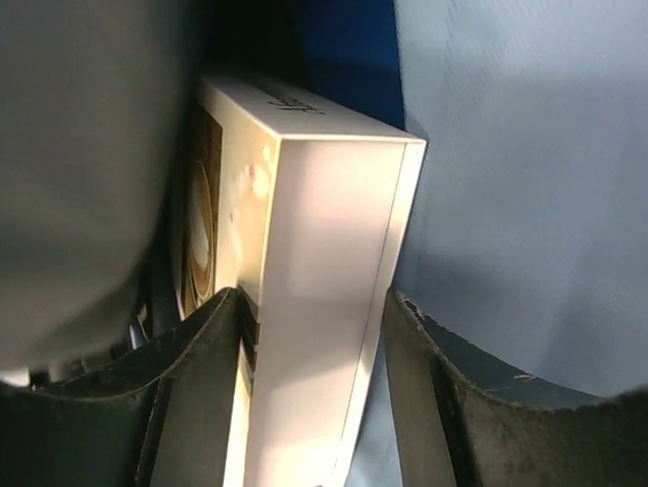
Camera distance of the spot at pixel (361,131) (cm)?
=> 12.5cm.
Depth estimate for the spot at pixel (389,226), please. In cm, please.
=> 13.7cm.
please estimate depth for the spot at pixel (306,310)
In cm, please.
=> 13.5cm.
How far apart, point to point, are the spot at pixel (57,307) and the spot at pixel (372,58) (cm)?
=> 14.1cm.
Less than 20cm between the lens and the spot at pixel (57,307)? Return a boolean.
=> True
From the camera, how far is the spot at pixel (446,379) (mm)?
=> 76mm.
